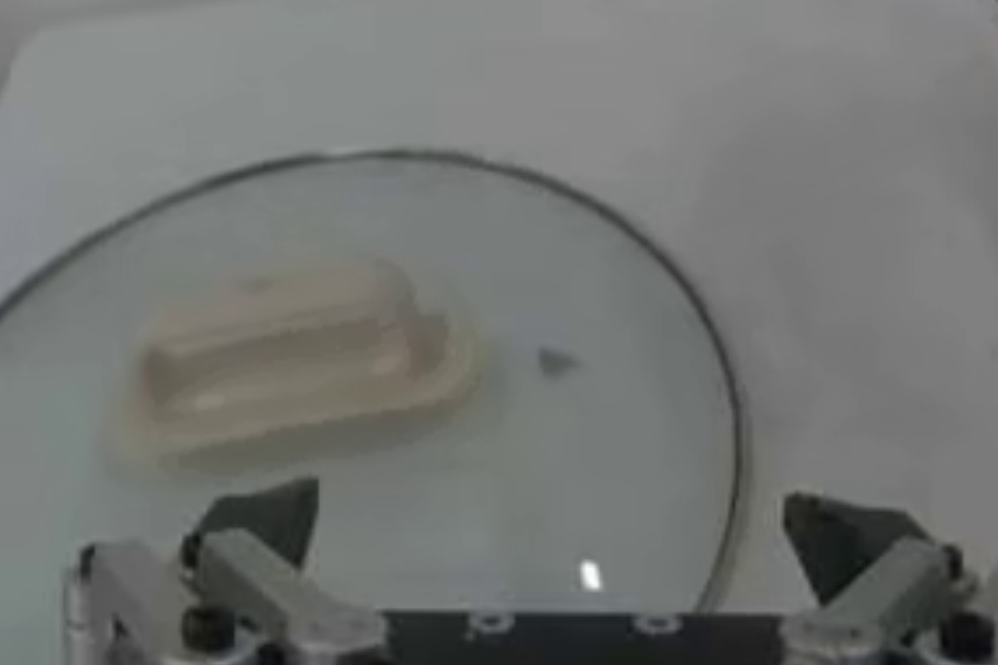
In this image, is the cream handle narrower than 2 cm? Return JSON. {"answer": false}
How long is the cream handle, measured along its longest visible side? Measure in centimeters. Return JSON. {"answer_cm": 9.8}
